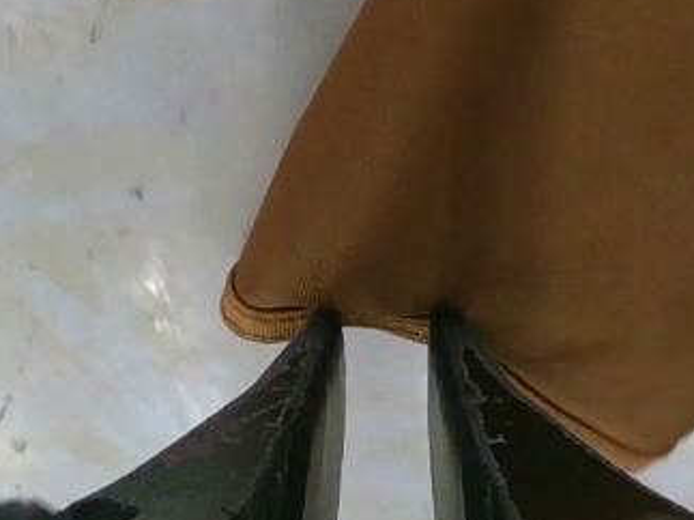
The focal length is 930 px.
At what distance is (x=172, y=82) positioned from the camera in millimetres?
136

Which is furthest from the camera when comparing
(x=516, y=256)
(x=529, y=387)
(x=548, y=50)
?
(x=529, y=387)

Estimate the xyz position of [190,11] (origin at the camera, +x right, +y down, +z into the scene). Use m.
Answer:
(-0.022, -0.034, 0.128)

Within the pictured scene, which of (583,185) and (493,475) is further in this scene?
(583,185)

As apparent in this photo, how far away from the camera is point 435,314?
14.4 centimetres

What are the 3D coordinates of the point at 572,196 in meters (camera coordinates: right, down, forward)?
(0.034, -0.010, 0.139)

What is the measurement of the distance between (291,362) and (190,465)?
33mm

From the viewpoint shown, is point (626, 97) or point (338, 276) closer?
point (626, 97)

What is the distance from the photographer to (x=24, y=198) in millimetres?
155

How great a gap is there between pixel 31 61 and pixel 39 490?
0.367 ft

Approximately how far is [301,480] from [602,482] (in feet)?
0.087

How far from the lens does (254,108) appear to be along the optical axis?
0.138 metres

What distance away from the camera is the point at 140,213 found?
0.505ft

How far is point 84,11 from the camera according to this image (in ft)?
0.426

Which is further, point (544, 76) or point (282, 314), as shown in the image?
point (282, 314)

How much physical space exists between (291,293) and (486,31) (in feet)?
0.186

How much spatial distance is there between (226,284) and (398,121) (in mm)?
49

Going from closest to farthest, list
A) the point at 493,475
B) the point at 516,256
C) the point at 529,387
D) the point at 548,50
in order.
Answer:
the point at 493,475
the point at 548,50
the point at 516,256
the point at 529,387

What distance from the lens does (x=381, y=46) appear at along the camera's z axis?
123 mm

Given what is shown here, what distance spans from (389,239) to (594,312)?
0.127 ft

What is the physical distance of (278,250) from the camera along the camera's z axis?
0.149m

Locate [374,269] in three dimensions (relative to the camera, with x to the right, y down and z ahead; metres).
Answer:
(0.005, 0.001, 0.148)

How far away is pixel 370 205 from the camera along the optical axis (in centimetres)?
13.8
